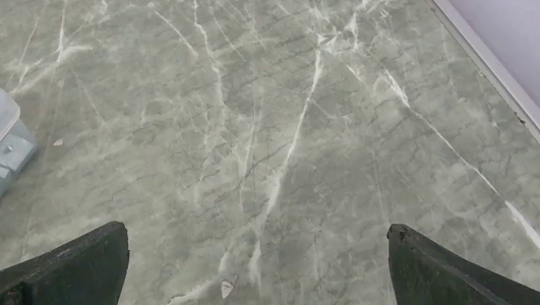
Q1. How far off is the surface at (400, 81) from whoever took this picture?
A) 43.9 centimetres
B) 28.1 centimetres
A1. B) 28.1 centimetres

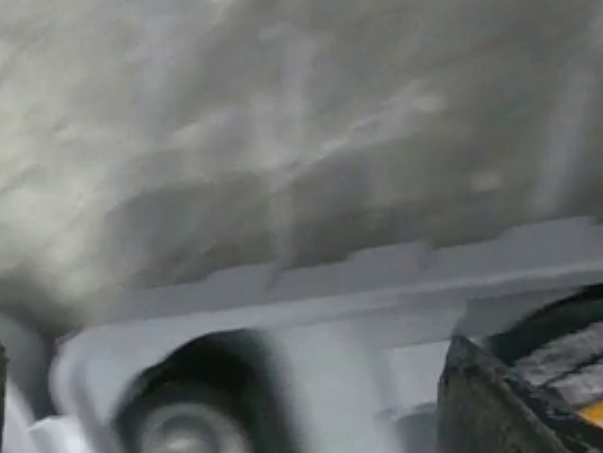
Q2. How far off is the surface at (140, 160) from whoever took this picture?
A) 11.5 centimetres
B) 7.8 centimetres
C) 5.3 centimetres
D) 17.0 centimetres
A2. D) 17.0 centimetres

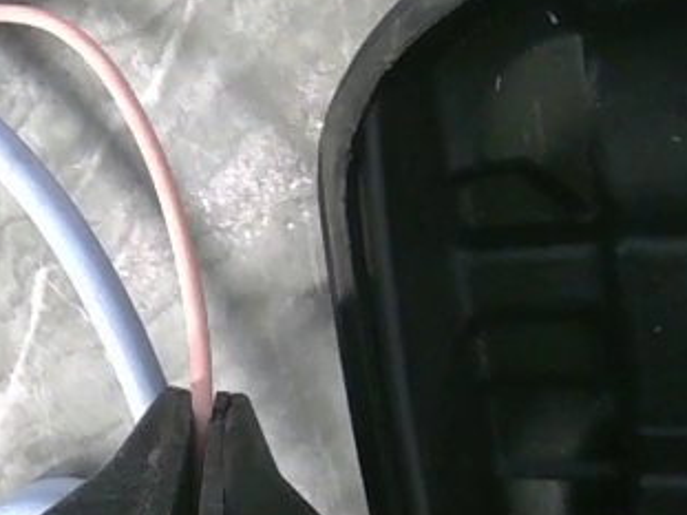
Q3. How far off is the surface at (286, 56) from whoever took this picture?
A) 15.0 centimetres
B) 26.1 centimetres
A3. A) 15.0 centimetres

